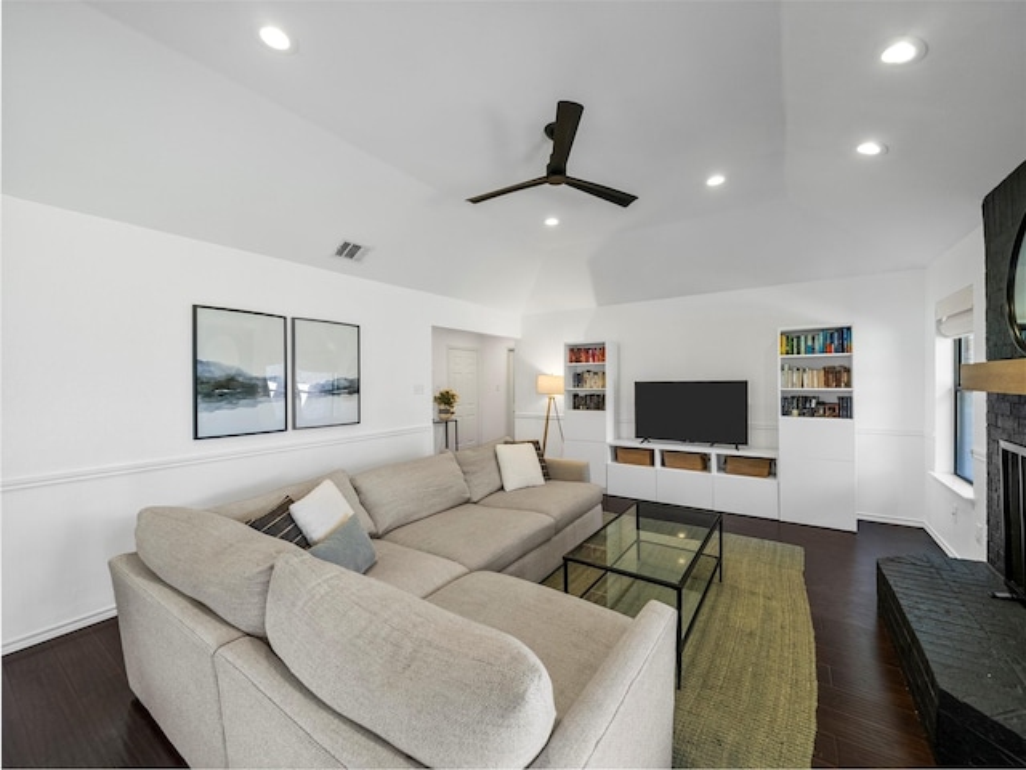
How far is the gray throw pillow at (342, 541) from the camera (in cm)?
212.9
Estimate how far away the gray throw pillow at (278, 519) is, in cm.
214.8
